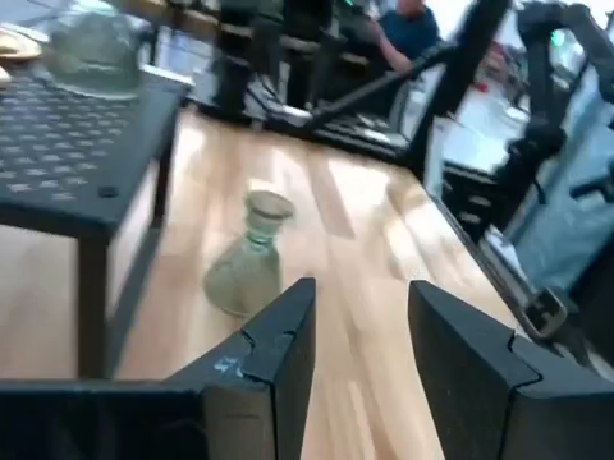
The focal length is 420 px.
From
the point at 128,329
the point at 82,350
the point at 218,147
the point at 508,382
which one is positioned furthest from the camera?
the point at 218,147

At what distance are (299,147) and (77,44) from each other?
0.62m

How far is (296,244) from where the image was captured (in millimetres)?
596

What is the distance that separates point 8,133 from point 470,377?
288 millimetres

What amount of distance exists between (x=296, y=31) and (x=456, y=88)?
44.9 cm

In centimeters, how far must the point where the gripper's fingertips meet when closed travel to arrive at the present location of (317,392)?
31.3

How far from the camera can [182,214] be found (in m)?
0.56

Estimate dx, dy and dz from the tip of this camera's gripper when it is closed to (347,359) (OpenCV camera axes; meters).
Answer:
(0.028, 0.118, 0.330)

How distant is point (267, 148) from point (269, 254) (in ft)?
1.59

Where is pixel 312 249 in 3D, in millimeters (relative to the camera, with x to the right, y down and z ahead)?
(9, 28, 595)

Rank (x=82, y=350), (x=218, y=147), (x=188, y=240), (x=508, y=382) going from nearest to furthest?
(x=508, y=382) < (x=82, y=350) < (x=188, y=240) < (x=218, y=147)

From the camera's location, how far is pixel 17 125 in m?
0.26

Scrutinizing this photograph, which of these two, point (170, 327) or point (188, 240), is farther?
point (188, 240)

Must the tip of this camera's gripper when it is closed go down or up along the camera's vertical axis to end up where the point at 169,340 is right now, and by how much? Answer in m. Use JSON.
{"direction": "down", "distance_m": 0.080}

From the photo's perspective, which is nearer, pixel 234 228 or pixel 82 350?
pixel 82 350

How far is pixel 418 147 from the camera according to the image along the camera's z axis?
912 mm

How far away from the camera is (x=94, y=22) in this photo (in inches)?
11.59

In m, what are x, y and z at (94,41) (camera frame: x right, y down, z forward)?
(-0.149, -0.133, 0.297)

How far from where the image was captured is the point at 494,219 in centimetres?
95.7

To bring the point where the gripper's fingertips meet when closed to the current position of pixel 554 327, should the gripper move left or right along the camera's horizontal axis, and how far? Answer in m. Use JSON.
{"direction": "right", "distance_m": 0.286}

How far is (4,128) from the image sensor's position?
0.839 feet

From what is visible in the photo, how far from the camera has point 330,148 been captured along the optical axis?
0.97 metres

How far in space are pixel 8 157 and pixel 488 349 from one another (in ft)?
0.85

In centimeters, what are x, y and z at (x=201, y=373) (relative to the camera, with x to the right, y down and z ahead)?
(-1.6, 2.2, 6.2)

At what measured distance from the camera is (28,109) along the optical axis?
288mm

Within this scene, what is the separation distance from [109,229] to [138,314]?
0.690 feet

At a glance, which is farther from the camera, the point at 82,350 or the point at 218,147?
the point at 218,147
